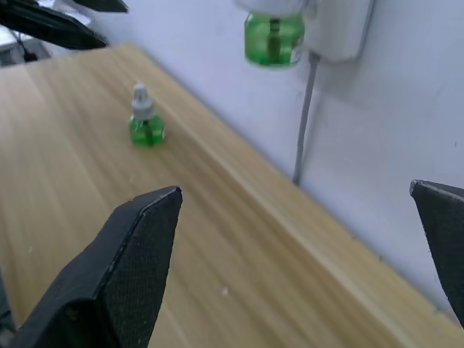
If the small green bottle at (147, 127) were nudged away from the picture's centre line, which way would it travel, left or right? Left
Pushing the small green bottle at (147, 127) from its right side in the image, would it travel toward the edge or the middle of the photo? The edge
